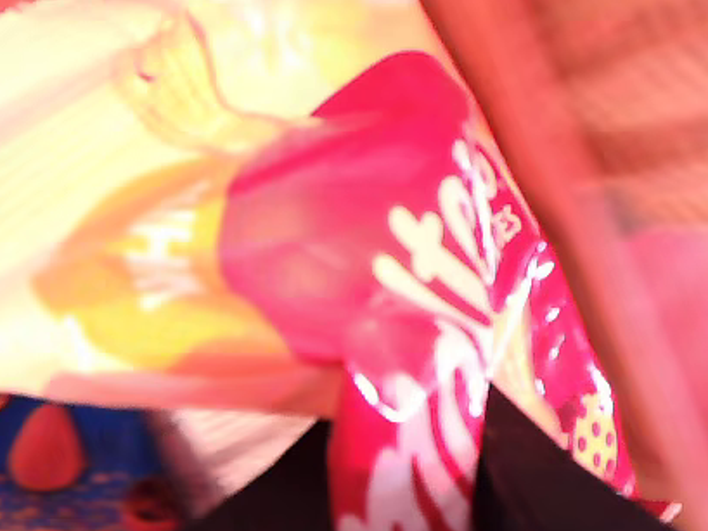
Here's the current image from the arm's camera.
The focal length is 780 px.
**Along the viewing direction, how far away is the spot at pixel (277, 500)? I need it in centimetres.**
I'd say 9.1 cm.

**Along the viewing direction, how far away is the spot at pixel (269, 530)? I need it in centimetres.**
I'd say 8.4 cm.

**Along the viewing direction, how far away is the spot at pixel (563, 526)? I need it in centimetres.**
I'd say 8.2 cm.

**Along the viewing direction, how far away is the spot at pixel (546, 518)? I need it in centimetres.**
I'd say 8.4 cm.

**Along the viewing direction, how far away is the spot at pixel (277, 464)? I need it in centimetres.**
I'd say 9.9 cm.

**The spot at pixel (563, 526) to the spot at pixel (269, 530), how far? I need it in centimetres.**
I'd say 3.1 cm.

